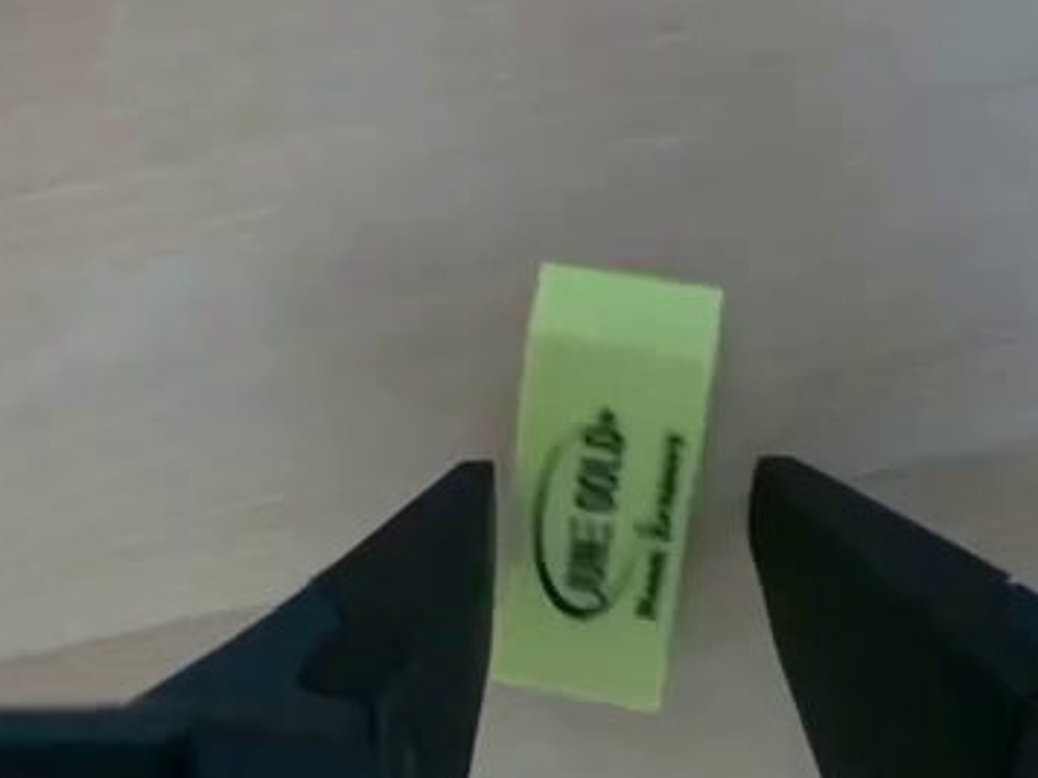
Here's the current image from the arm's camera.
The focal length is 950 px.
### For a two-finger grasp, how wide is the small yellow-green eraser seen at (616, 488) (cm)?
About 1.9 centimetres.

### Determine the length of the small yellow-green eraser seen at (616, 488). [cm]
About 4.9 centimetres.

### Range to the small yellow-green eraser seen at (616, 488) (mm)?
About 103 millimetres.

